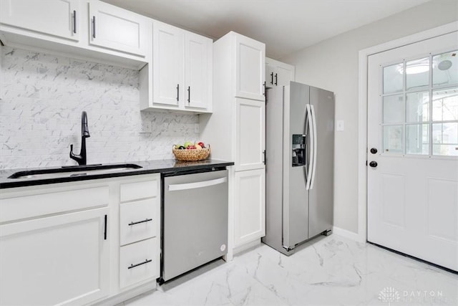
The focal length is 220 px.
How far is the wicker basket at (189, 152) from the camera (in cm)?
214.3
